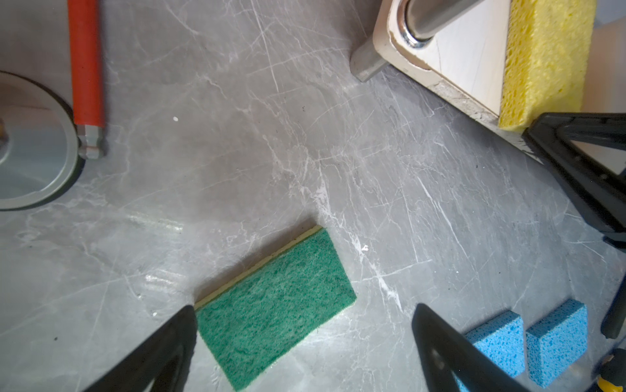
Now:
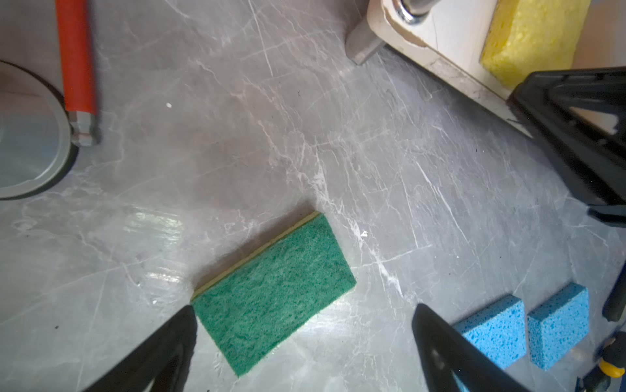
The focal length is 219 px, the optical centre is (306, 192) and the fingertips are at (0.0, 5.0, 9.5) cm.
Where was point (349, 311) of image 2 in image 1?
[349, 325]
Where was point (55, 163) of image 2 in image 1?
[61, 175]
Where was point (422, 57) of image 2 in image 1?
[425, 78]
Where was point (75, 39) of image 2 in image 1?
[87, 55]
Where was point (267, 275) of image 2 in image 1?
[268, 290]
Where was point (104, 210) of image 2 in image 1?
[108, 221]
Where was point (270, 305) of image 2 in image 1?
[270, 320]
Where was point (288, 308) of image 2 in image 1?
[288, 323]
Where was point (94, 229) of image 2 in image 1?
[97, 240]
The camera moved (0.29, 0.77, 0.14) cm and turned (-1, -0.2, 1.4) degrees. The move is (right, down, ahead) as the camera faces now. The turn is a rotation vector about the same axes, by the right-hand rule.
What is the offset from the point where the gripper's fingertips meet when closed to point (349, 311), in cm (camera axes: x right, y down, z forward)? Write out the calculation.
Match in image 1: (349, 325)
Lens distortion: small
Corrected for the turn = (349, 325) rotated by (1, 0.2, -1.4) degrees = (353, 319)
Disparity in y = 319 - 311 = 8 px, too small to triangulate
Depth by eye ~ 21.5 cm
Right of the camera ~ 4.3 cm
Down from the camera ~ 10.9 cm
From the fingertips = (right, down, depth) - fingertips = (4.3, 10.9, 21.5) - (0.0, 5.0, 9.5) = (4.3, 5.9, 12.0) cm
If I closed now, would that point be between the fingertips? no
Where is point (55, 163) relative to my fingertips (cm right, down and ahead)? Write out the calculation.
Match in image 1: (61, 175)
Lens distortion: small
Corrected for the turn = (61, 175) rotated by (1, 0.2, -1.4) degrees = (62, 177)
Disparity in y = 177 - 163 = 14 px
Pixels from centre = 177 - 192 = -15 px
Depth = (focal length * move down - pixels from centre * move ahead) / disparity = (219 * 0.77 - (-15) * 0.14) / 14 = (168.63 - (-2.1)) / 14 = 170.73 / 14 = 12.2 cm
Right of the camera = (x - centre x) * depth / focal length = (55 - 306) * 12.2 / 219 = -14.0 cm
Down from the camera = (y - centre y) * depth / focal length = (163 - 192) * 12.2 / 219 = -1.6 cm
From the fingertips = (right, down, depth) - fingertips = (-14.0, -1.6, 12.2) - (0.0, 5.0, 9.5) = (-14.0, -6.6, 2.7) cm
If I closed now, would that point be between the fingertips? no
